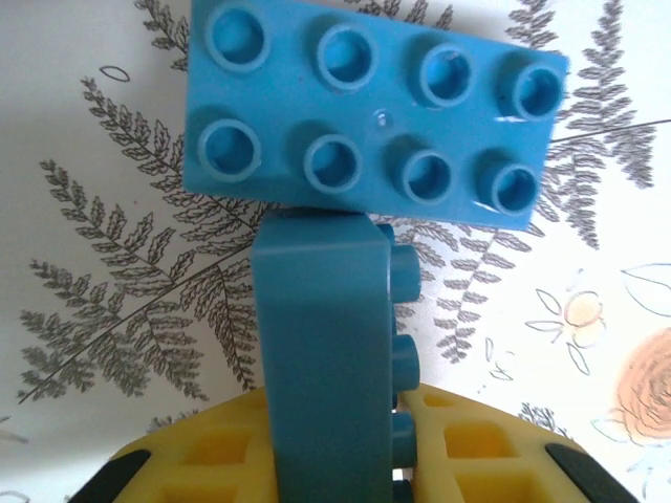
how far away is the blue lego seen at (325, 356) from the camera in this shot
Report lengths in inches. Answer in JSON.

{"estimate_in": 2.3}

Which of the point at (379, 87) or the point at (156, 419) is the shorter distance from the camera? Answer in JSON.

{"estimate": "point at (379, 87)"}

Depth to the point at (116, 326), please. Report lengths in inches. Answer in JSON.

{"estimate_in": 3.6}

Could you estimate how far the point at (432, 237) is from the camera? Report lengths in inches. Answer in JSON.

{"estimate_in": 3.8}

Judging from the image, how far is the point at (379, 87) from the blue lego seen at (325, 356)? Report lengths in inches. Answer in JSON.

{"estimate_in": 1.6}

Which is further off, the point at (629, 258) or the point at (339, 365)? Answer in JSON.

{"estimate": "point at (629, 258)"}

What's the camera's distance to the point at (61, 254)? Report lengths in inches. Answer in JSON.

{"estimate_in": 3.3}

